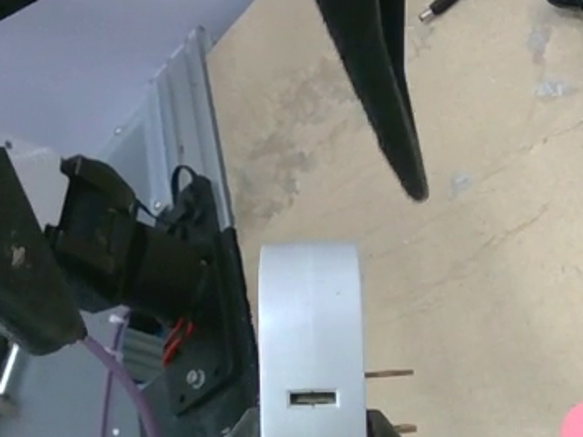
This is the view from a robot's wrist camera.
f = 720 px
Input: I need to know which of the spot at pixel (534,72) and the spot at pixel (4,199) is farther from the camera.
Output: the spot at pixel (534,72)
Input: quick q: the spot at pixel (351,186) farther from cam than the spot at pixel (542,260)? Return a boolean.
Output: true
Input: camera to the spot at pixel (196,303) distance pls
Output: 0.533 meters
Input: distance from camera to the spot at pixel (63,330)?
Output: 0.173 meters
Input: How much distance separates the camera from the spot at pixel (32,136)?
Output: 0.799 meters
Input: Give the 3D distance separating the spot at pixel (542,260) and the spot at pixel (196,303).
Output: 0.270 meters
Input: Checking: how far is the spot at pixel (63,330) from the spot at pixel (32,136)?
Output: 0.674 meters
